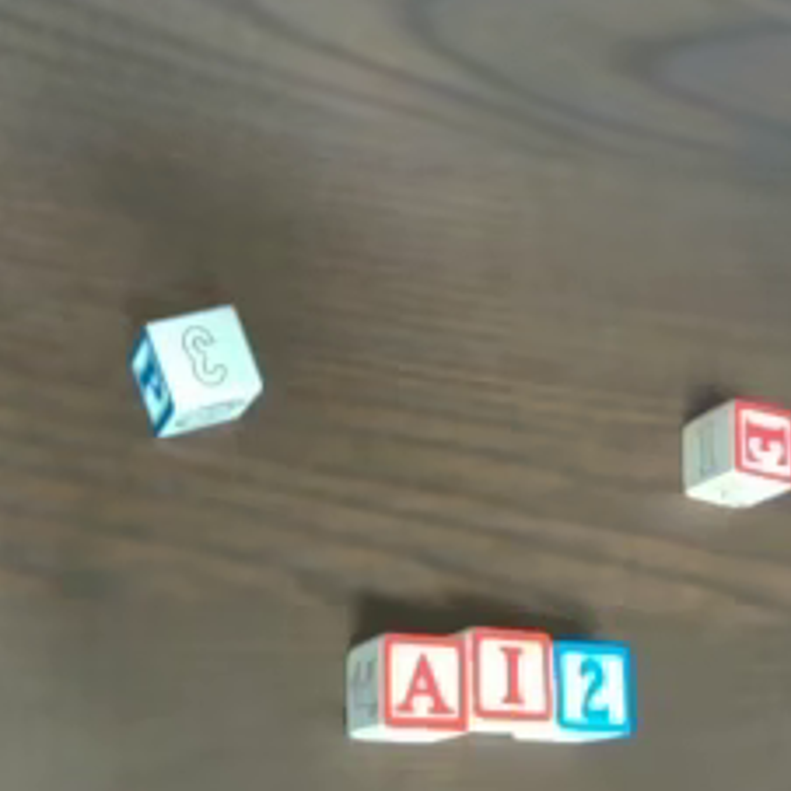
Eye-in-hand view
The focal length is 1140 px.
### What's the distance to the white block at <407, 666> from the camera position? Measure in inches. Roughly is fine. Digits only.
14

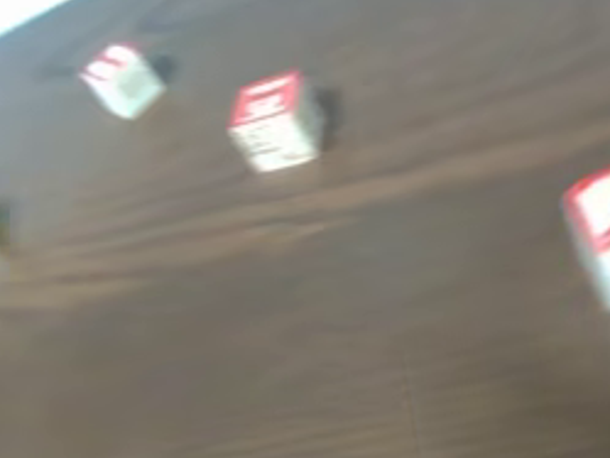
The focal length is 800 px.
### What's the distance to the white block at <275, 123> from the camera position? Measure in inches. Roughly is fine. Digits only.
14

